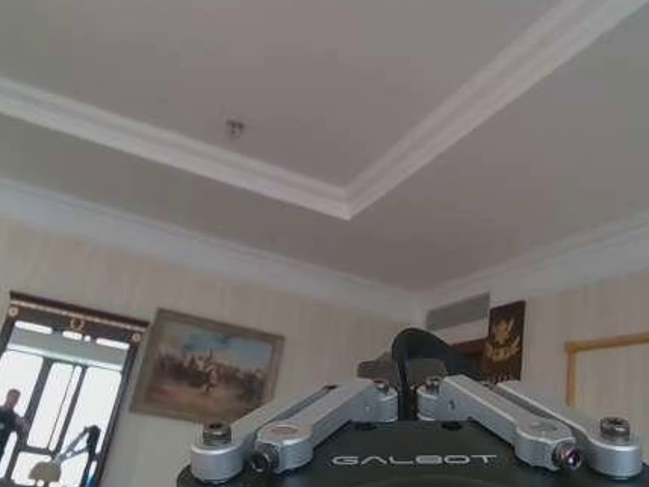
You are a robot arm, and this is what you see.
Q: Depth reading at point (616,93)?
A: 5.7 ft
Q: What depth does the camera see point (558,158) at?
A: 7.0 ft
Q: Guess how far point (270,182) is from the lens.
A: 9.6 ft
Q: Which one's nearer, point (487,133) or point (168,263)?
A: point (487,133)
